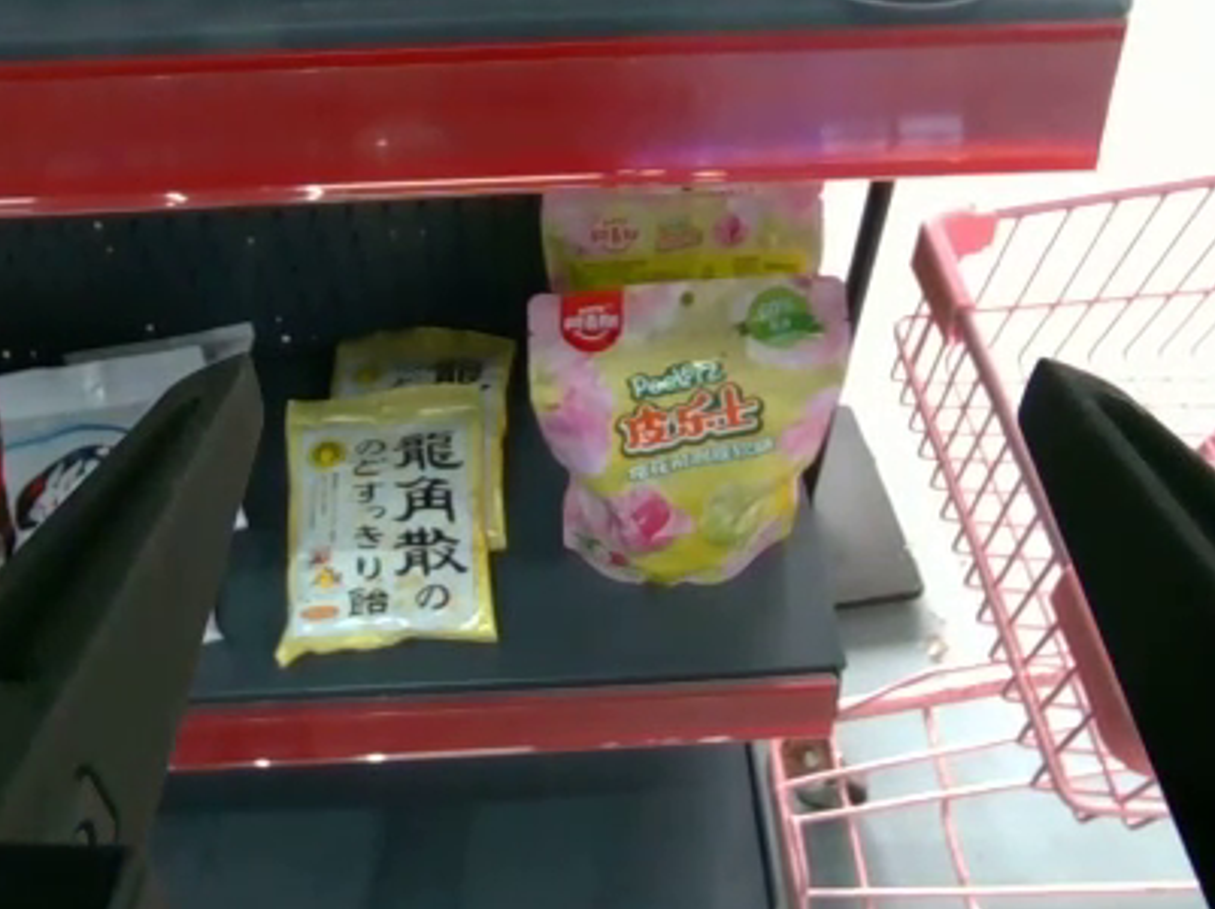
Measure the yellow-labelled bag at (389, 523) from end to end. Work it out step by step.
True size ≈ 12.2 cm
Edges: (289, 528), (479, 519)
Size in pixels = √((479 − 289)² + (528 − 519)²) = 190 px
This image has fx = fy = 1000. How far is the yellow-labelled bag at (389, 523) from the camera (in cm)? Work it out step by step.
Depth = focal length × true size / size in pixels = 1000 × 12.2 / 190 = 64.2 cm
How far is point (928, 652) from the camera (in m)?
1.173
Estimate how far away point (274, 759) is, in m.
0.606
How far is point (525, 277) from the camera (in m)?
0.724
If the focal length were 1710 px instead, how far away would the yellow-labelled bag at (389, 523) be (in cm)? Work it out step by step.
Depth = focal length × true size / size in pixels = 1710 × 12.2 / 190 = 109.8 cm
